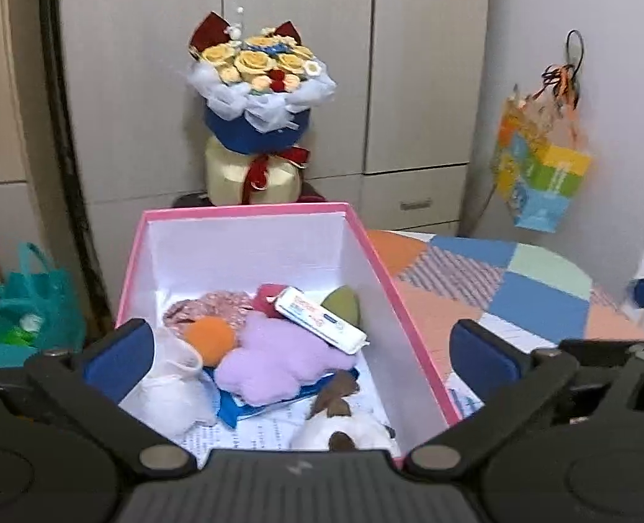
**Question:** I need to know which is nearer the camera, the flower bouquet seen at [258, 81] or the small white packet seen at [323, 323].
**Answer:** the small white packet

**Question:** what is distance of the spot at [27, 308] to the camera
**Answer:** ~878 millimetres

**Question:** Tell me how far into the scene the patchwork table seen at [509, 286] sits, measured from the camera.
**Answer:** ~549 millimetres

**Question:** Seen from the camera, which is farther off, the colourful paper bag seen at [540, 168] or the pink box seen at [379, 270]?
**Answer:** the colourful paper bag

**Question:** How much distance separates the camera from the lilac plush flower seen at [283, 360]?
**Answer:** ~351 millimetres

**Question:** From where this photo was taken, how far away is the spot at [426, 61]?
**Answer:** ~1070 millimetres

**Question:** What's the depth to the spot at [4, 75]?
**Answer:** ~841 millimetres

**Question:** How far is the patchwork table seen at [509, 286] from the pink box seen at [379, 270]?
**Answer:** ~255 millimetres

